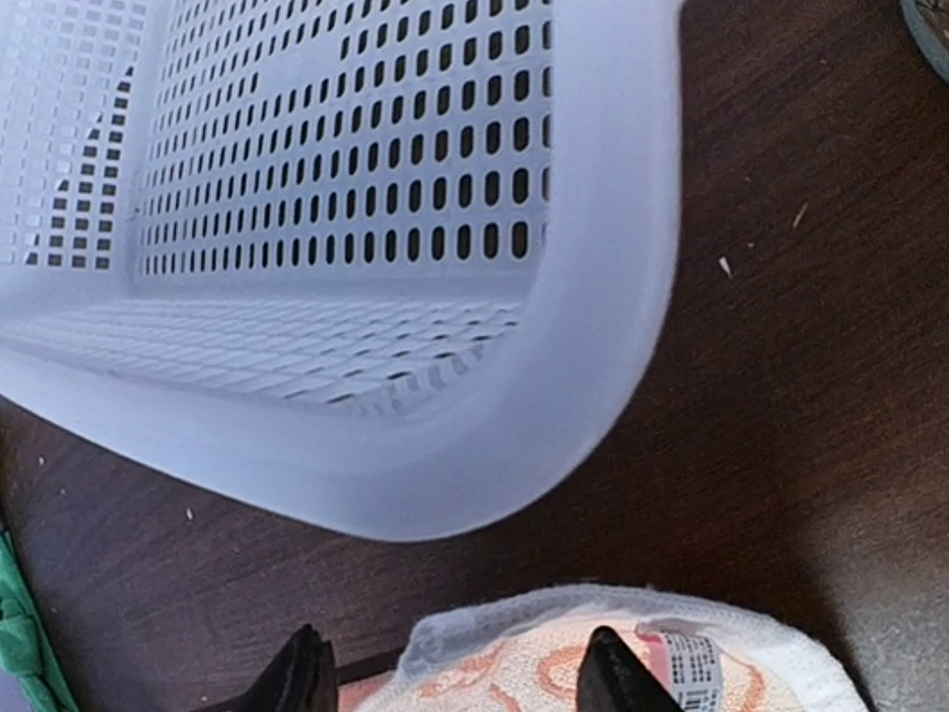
**To aim at the barcode label at (683, 660), must I shift up or down in what my camera sees? Use a full sentence.**
Aiming the end effector at the barcode label at (683, 660) requires, in the camera image, a move down.

**Is the tool tip left of the barcode label at (683, 660)? Write 1 for yes and 0 for no.**
1

**How far away along the pointing direction is the barcode label at (683, 660) from the gripper fingertips in millimeters? Use a full sentence.**
Only counting the approach direction, the barcode label at (683, 660) is forward of the fingertip plane by 20 mm.

